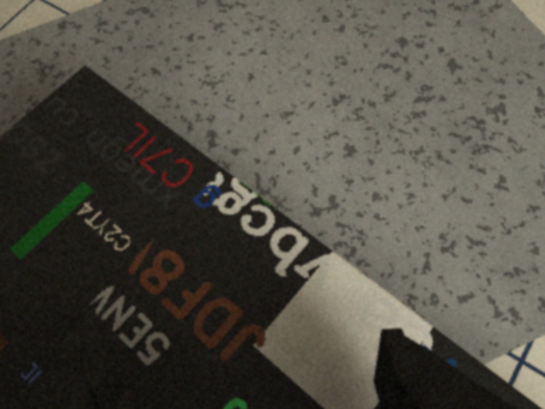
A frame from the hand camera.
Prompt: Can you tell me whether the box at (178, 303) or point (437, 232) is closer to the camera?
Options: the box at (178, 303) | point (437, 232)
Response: the box at (178, 303)

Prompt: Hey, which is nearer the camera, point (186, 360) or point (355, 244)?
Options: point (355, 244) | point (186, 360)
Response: point (186, 360)

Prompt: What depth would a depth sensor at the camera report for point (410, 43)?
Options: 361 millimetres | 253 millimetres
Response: 253 millimetres

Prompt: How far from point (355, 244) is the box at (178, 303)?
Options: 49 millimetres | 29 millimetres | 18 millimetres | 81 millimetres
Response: 81 millimetres

